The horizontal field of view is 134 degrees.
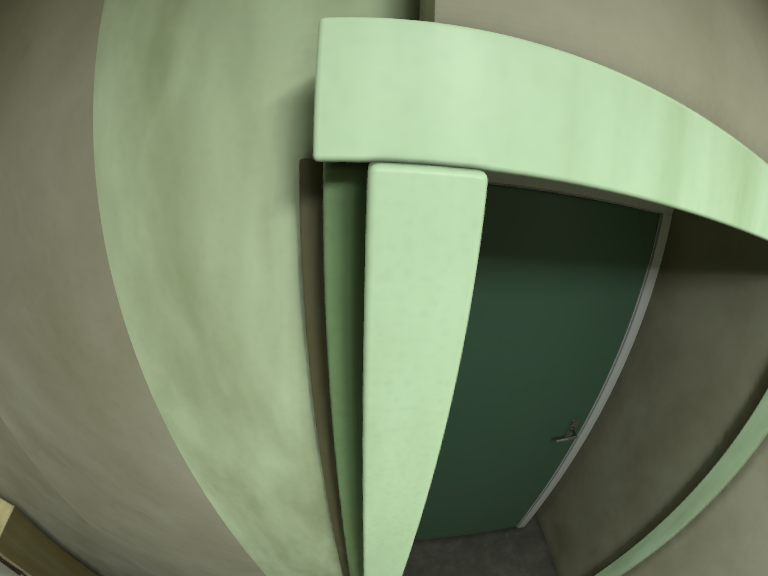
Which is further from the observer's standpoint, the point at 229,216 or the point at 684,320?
the point at 684,320

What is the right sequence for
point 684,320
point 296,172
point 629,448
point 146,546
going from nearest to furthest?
point 296,172, point 146,546, point 684,320, point 629,448

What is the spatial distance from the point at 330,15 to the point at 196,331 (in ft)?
0.902

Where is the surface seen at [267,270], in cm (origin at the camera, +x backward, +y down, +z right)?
(-24.0, -1.3, -8.9)

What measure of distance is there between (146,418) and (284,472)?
0.186m

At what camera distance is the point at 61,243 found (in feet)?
0.706

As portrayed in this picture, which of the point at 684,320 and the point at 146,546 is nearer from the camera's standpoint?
the point at 146,546

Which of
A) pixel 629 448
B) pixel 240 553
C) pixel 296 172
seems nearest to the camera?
pixel 296 172

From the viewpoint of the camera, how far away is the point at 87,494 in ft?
1.419

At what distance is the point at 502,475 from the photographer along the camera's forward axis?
4.357 feet

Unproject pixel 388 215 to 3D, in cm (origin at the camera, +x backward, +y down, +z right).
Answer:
(-14.3, -3.2, 0.2)

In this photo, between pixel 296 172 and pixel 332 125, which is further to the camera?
pixel 296 172

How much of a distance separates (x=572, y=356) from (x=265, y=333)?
1.130 metres

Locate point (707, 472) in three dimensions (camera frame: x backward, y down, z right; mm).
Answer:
(-607, 641, 1123)

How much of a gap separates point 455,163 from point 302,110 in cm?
12.1

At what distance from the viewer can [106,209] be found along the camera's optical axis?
0.209m

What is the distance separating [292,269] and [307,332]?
0.049 metres

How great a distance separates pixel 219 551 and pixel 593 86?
2.938 ft

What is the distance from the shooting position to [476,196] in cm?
14.1

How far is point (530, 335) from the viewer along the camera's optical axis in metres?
0.994

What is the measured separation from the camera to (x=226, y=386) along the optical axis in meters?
0.286

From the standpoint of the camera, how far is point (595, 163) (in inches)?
5.46

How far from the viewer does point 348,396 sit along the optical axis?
23.6 cm
